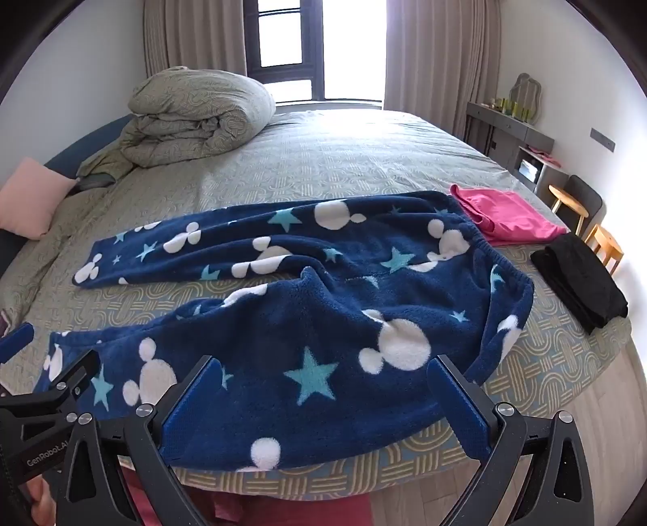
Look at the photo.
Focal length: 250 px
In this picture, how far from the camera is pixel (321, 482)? ~175 mm
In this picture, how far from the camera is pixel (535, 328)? ~260 mm
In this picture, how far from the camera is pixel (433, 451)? ~185 mm
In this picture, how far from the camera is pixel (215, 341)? ~250 mm
